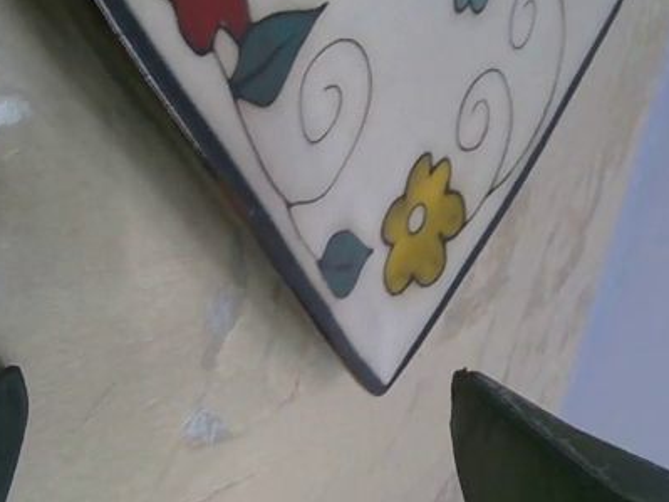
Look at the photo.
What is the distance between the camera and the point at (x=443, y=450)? Close to 42.9 centimeters.
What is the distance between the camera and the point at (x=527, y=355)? Close to 51.3 centimeters.
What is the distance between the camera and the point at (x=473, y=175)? Close to 27.6 centimeters.
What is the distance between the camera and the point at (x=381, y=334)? Close to 25.3 centimeters.
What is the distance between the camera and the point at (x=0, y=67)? Close to 12.2 centimeters.
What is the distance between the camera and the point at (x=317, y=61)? Close to 17.7 centimeters.
